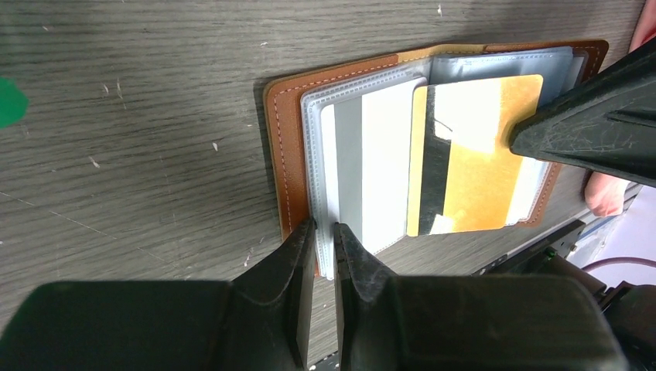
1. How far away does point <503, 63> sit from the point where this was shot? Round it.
6 inches
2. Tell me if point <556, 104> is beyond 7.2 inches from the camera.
no
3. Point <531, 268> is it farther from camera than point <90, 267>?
yes
